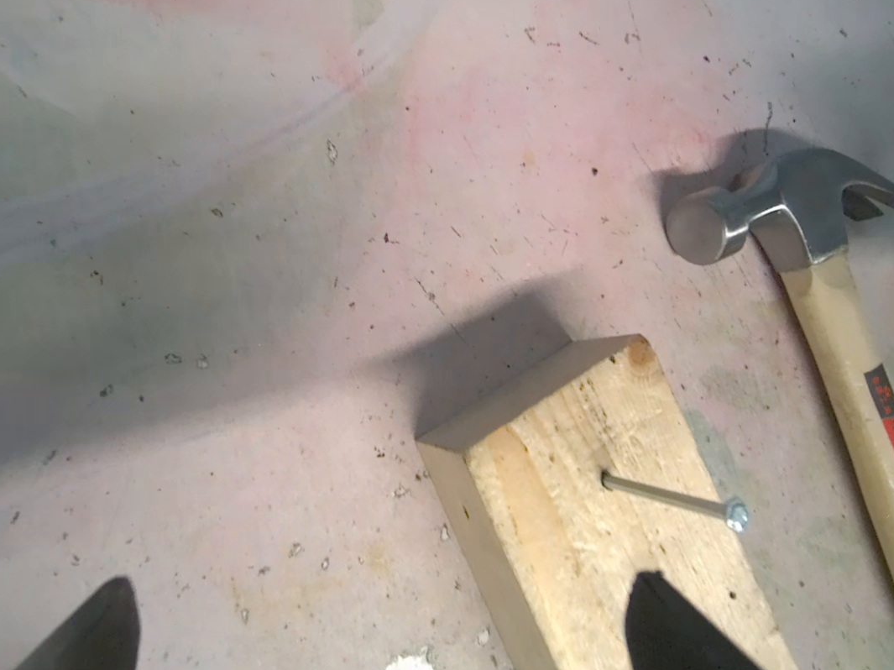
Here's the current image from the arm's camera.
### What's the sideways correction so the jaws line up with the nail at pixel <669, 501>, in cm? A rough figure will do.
right: 9 centimetres

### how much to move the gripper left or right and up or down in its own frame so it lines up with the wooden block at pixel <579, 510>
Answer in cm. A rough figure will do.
right: 6 centimetres, down: 5 centimetres

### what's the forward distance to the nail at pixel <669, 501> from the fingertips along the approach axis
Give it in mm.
65 millimetres

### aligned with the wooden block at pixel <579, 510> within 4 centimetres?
no

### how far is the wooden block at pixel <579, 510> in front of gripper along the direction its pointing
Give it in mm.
60 millimetres

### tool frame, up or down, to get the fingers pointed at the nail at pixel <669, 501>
down

